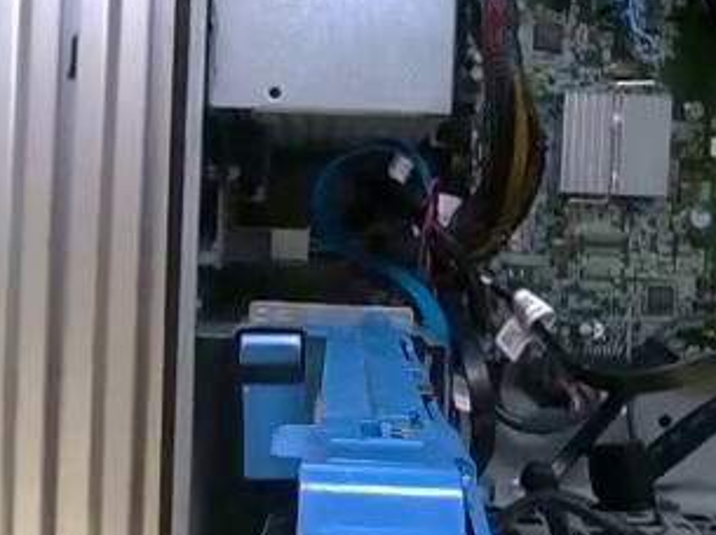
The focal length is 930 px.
Can you measure the spot at (x=428, y=512) to the spot at (x=505, y=73)? (Unit: cm) Leave out the unit.

22

Now find how far the spot at (x=665, y=45) is from the spot at (x=604, y=470). (Unit: cm) Leave out the unit.

24

Find the depth of the spot at (x=538, y=144). (Unit: cm) Leave out the unit.

31

What's the camera's distance to the spot at (x=524, y=160)? (Unit: cm) Leave out the unit.

31

If you measured straight from the spot at (x=524, y=160) to the spot at (x=268, y=315) with a ruler, what would you get? (Unit: cm) Leave out the unit.

11

what is distance of the spot at (x=505, y=73) to the camera
(Unit: cm) Leave out the unit.

31

Say the depth of the spot at (x=604, y=470). (Unit: cm) Leave out the unit.

20

